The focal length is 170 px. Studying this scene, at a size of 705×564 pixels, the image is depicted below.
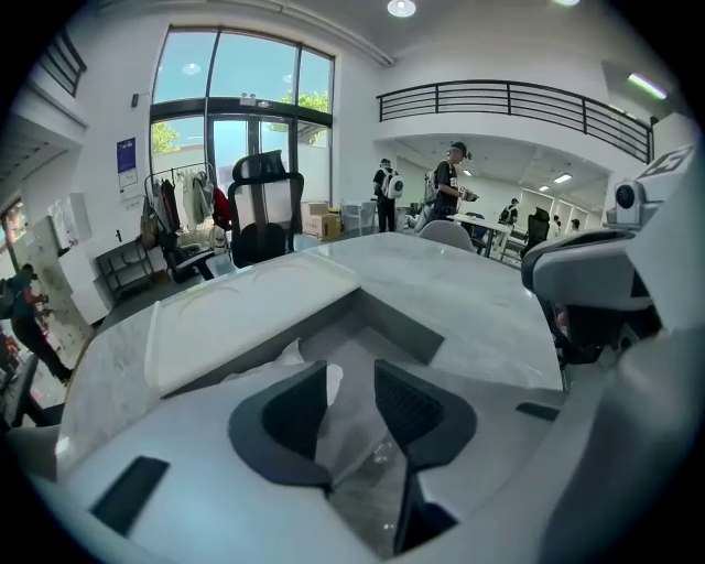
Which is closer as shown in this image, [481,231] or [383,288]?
[383,288]

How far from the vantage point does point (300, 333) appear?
186mm

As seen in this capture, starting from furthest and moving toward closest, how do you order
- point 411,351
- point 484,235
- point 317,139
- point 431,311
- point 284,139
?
1. point 317,139
2. point 284,139
3. point 484,235
4. point 431,311
5. point 411,351

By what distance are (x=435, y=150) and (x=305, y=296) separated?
225.37 inches

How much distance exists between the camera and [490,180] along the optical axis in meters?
4.003

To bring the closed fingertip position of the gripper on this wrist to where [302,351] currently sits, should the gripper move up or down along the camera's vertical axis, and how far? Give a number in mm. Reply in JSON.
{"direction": "down", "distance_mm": 35}

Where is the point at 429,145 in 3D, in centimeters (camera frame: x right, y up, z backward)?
(207.8, 368.8, -354.7)

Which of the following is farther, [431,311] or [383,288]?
[383,288]

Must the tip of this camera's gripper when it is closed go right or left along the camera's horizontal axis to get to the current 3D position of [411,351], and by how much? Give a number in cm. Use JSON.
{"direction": "right", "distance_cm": 6.6}

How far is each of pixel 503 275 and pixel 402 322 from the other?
0.479 meters

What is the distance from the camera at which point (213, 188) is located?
1.821m

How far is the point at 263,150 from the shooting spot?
7.723 feet

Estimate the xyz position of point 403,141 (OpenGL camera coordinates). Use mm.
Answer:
(1393, 3816, -3639)

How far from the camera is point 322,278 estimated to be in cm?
22.9

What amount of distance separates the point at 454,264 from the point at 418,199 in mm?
5796

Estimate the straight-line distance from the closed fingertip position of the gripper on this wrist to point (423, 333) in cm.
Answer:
9.9

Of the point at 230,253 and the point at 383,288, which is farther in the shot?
the point at 230,253

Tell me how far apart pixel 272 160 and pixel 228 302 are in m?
0.958

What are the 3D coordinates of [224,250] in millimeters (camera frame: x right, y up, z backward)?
(-1907, 457, -2094)

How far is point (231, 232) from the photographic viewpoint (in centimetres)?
87.2

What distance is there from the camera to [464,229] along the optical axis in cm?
84.1

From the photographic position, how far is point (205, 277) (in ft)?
2.463

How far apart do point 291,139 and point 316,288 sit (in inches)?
150.44

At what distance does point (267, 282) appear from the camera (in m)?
0.212

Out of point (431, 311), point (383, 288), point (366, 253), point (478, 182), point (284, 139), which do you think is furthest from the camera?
point (478, 182)

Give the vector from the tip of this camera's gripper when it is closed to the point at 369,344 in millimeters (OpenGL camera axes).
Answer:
(15, -30, -101)

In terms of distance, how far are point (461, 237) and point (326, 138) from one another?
382.2cm
